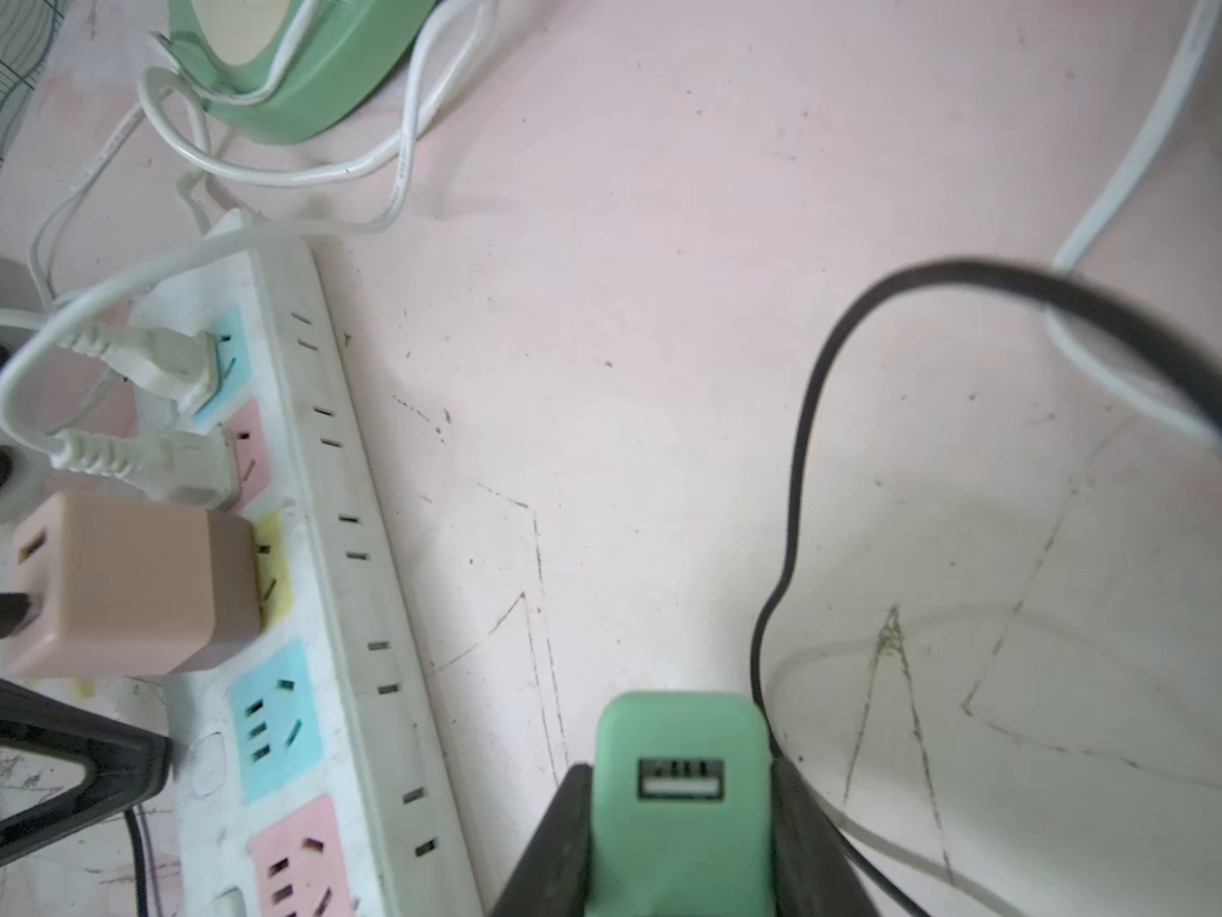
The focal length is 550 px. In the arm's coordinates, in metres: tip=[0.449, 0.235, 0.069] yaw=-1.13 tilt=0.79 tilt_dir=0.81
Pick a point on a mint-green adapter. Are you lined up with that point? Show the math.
Mint-green adapter: pixel (679, 846)
Spot straight below the gripper: (677, 795)
Error right in the picture ≈ 0.006 m
Error up in the picture ≈ -0.002 m
Picture right, in the arm's axes = (cos(yaw), sin(yaw)) = (cos(-1.13), sin(-1.13)) = (0.427, -0.904)
Picture up, in the arm's axes = (-sin(yaw), cos(yaw)) = (0.904, 0.427)
Move = error right × picture right + error up × picture up = 0.006 × (0.427, -0.904) + (-0.002) × (0.904, 0.427) = (0.001, -0.006) m
Target = tip + move = (0.449, 0.235) + (0.001, -0.006) = (0.450, 0.229) m
Distance to move = √(0.001² + (-0.006)²) = 0.006 m
Lined up (within 0.02 m)? 0.006 < 0.02, so yes
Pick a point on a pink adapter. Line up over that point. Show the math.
Pink adapter: pixel (129, 584)
Spot straight below the gripper: (677, 795)
Error right in the picture ≈ -0.147 m
Error up in the picture ≈ 0.036 m
Picture right, in the arm's axes = (cos(yaw), sin(yaw)) = (cos(-1.13), sin(-1.13)) = (0.427, -0.904)
Picture up, in the arm's axes = (-sin(yaw), cos(yaw)) = (0.904, 0.427)
Move = error right × picture right + error up × picture up = -0.147 × (0.427, -0.904) + 0.036 × (0.904, 0.427) = (-0.030, 0.148) m
Target = tip + move = (0.449, 0.235) + (-0.030, 0.148) = (0.419, 0.383) m
Distance to move = √((-0.030)² + 0.148²) = 0.151 m
Lined up before the move (within 0.02 m)? 0.151 ≥ 0.02, so no
